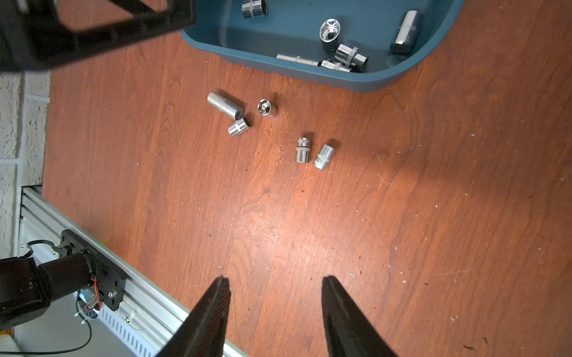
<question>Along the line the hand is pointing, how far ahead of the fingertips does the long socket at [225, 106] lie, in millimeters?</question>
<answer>192 millimeters</answer>
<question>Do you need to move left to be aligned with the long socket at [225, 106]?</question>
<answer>yes</answer>
